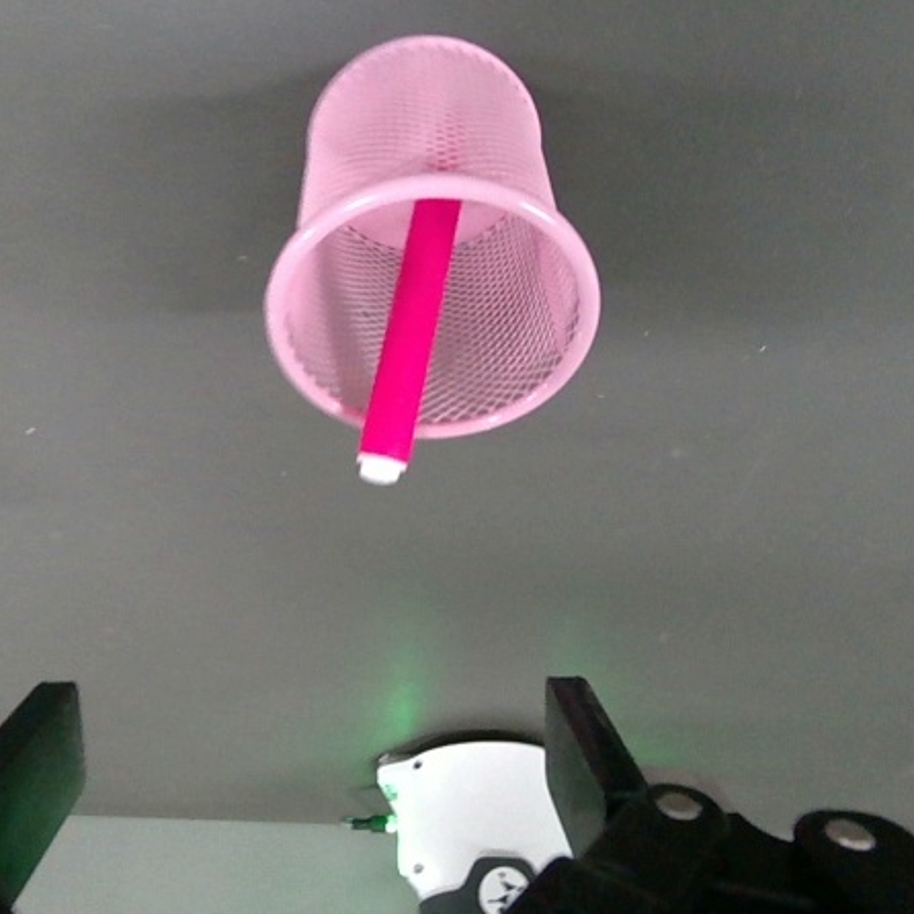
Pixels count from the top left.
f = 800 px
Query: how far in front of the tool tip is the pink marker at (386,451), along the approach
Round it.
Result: Approx. 7 centimeters.
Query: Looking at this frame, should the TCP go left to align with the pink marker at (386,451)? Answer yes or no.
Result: No.
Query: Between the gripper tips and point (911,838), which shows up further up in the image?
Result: The gripper tips.
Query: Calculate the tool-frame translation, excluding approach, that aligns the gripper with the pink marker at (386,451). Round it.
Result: Right by 2 centimeters, up by 5 centimeters.
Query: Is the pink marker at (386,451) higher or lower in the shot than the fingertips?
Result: Higher.
